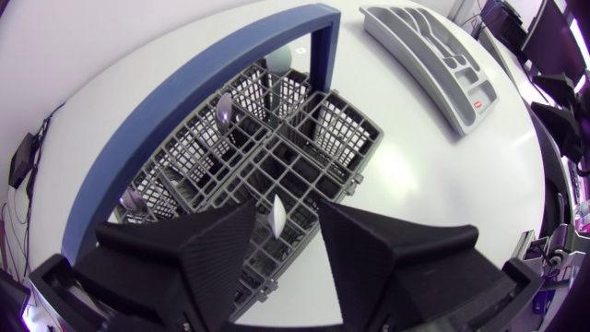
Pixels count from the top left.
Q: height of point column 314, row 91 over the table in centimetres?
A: 12.3
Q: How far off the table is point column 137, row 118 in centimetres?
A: 21.8
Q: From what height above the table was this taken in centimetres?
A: 26.8
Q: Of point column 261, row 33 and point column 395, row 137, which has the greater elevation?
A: point column 261, row 33
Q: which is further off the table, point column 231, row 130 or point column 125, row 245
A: point column 125, row 245
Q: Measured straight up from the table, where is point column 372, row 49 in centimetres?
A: 0.0
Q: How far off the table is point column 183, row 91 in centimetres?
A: 21.7
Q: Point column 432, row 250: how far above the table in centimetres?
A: 22.6
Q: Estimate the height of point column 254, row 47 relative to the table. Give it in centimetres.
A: 21.6
